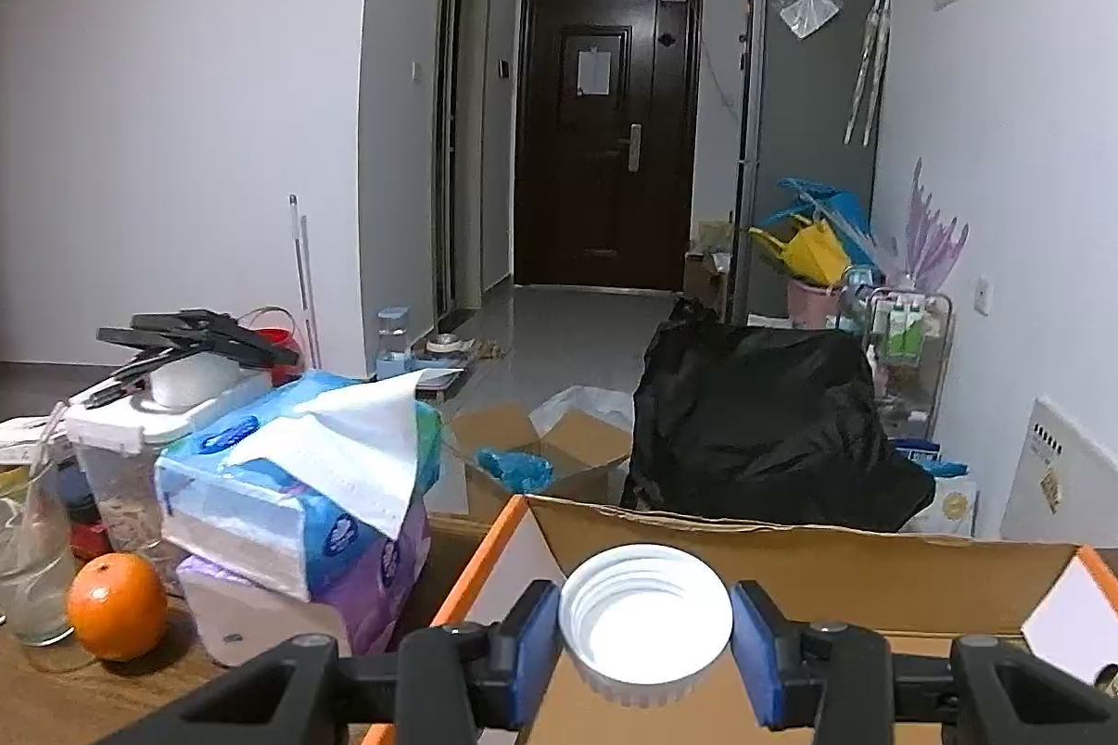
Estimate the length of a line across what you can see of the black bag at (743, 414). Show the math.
Actual size ≈ 49.3 cm
Edges: (635, 400), (883, 434)
Size in the image = √((883 - 635)² + (434 - 400)²) = 250 px
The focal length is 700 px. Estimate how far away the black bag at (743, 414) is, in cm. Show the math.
Depth = focal length × actual size / size in the image = 700 × 49.3 / 250 = 138.0 cm
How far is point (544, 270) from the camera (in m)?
4.560
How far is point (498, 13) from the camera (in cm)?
355.8
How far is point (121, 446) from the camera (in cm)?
29.7
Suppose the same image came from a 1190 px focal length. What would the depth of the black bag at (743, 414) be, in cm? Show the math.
Depth = focal length × actual size / size in the image = 1190 × 49.3 / 250 = 234.7 cm
